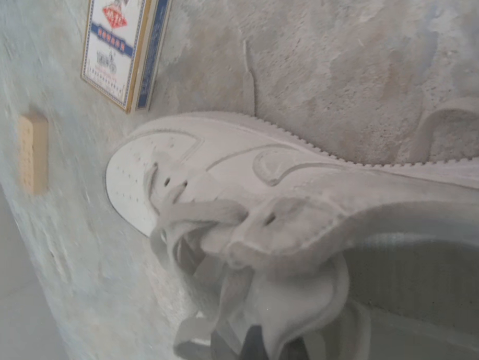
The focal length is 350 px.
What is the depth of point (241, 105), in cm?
21.2
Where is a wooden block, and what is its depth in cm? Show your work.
Location: (32, 123)
Edge pixels: (33, 112), (33, 194)
Span in the image = 194 - 112 = 82 px
Real span ≈ 7.7 cm
Distance = focal length · real span / span in the image = 350 · 7.7 / 82 = 32.9 cm
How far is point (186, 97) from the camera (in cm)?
23.3
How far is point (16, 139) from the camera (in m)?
0.37
